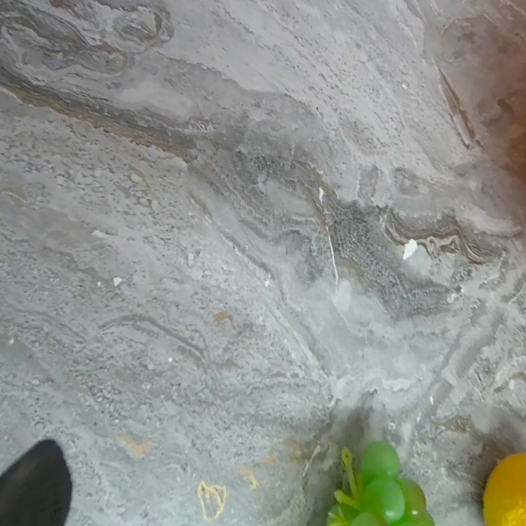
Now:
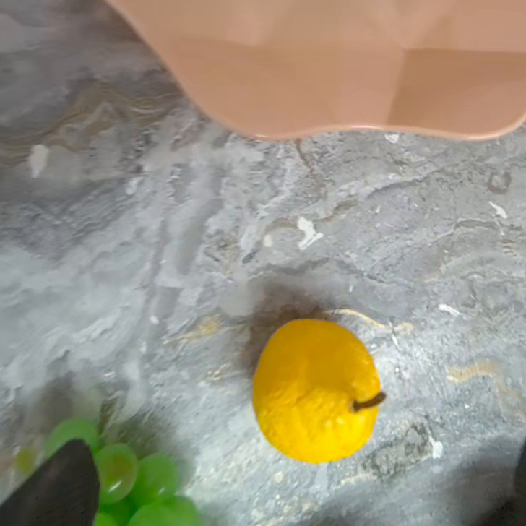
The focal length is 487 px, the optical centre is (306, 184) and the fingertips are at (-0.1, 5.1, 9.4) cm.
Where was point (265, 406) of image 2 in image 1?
[496, 520]
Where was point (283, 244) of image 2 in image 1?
[519, 392]
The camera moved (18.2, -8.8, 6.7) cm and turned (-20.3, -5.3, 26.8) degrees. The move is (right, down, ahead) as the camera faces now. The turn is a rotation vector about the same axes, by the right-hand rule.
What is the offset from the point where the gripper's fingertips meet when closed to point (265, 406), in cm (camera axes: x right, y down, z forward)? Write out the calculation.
Same point in image 1: (496, 520)
Lens distortion: small
With the camera's turn undone = (496, 520) rotated by (20.3, 5.3, -26.8) degrees = (606, 208)
Shift in x = 606 - 265 = 341 px
Pixels from centre = 606 - 306 = 300 px
Depth = (focal length * move right - pixels from centre * move ahead) / shift = (487 * 18.2 - 300 * 6.7) / 341 = (8863.4 - 2010) / 341 = 6853.4 / 341 = 20.1 cm
Right of the camera ~ -1.7 cm
Down from the camera ~ 8.5 cm
Offset = (right, down, depth) - fingertips = (-1.7, 8.5, 20.1) - (-0.1, 5.1, 9.4) = (-1.6, 3.4, 10.7) cm
Between the fingers? no
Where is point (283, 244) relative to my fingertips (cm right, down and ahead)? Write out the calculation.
Same point in image 1: (519, 392)
Lens distortion: small
With the camera's turn undone = (519, 392) rotated by (20.3, 5.3, -26.8) degrees = (595, 94)
Shift in x = 595 - 283 = 312 px
Pixels from centre = 595 - 306 = 289 px
Depth = (focal length * move right - pixels from centre * move ahead) / shift = (487 * 18.2 - 289 * 6.7) / 312 = (8863.4 - 1936.3) / 312 = 6927.1 / 312 = 22.2 cm
Right of the camera ~ -1.0 cm
Down from the camera ~ 2.5 cm
Offset = (right, down, depth) - fingertips = (-1.0, 2.5, 22.2) - (-0.1, 5.1, 9.4) = (-0.9, -2.6, 12.8) cm
Between the fingers? no
